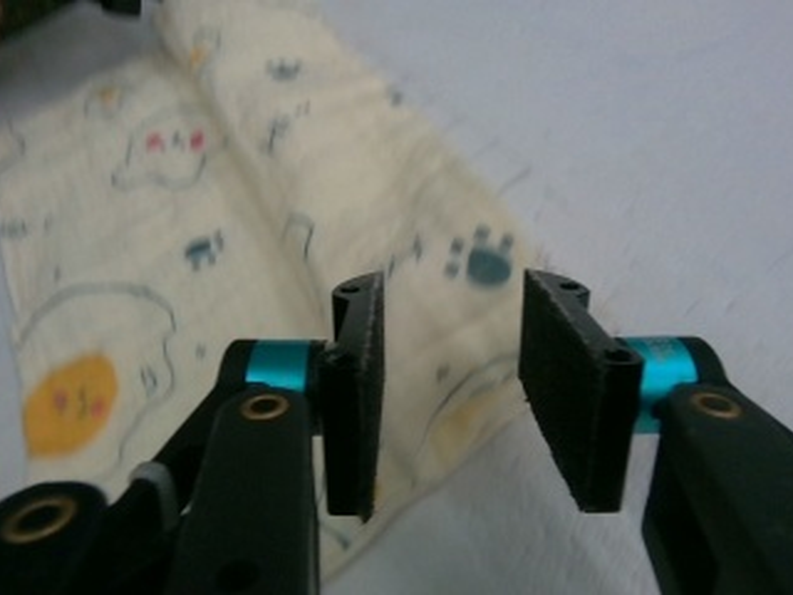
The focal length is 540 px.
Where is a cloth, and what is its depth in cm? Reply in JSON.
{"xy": [236, 177], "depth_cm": 22.4}
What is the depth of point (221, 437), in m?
0.063
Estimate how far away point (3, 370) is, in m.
0.196
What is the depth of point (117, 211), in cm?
23.1
